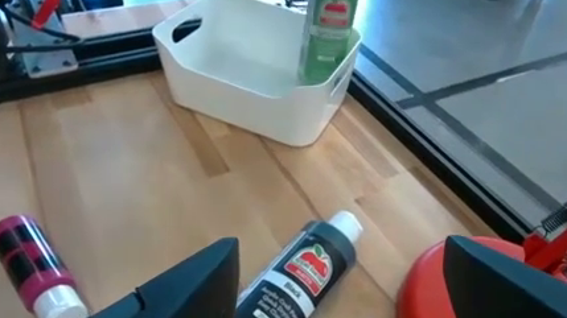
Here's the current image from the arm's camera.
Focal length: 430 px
Tell me how to nudge the arm so it's aiming right at the dark blue bottle. In mm, please.
25 mm to the left; 112 mm down.
Forward distance along the approach axis, fingertips to the dark blue bottle in mm?
~141 mm.
